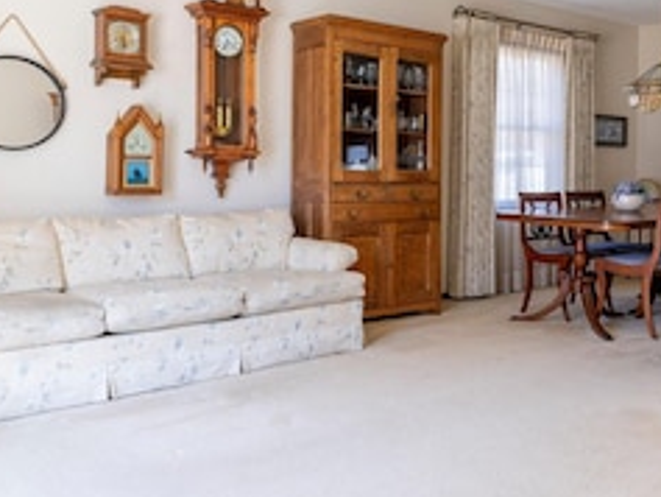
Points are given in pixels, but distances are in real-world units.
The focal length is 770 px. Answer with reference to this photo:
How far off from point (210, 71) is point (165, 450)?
103 inches

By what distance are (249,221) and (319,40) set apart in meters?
1.30

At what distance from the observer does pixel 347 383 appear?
13.1ft

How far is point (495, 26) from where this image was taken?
6210 mm

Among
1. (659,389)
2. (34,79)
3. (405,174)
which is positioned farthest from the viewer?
(405,174)

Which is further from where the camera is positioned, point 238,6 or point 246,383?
point 238,6

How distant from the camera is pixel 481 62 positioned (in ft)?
20.1

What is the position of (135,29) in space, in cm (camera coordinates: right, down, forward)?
(-110, -132, 478)

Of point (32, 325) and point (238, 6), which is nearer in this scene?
point (32, 325)

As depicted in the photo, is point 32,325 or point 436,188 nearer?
point 32,325

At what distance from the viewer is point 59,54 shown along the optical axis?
4693mm

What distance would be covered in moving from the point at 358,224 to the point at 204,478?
2.67m

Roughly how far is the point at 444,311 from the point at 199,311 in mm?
2247

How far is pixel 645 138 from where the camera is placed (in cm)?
748

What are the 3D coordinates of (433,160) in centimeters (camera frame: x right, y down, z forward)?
(80, -67, 566)

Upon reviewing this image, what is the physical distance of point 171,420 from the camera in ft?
11.9

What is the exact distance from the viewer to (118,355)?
3971 mm

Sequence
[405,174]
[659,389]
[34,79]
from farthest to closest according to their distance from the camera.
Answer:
[405,174] > [34,79] > [659,389]

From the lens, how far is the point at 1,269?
4258 mm

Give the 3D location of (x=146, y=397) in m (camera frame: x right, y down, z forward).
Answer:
(-0.81, 0.68, 3.99)

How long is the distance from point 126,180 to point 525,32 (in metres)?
3.55

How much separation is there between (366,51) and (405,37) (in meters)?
0.34

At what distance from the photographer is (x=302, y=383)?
13.3 feet
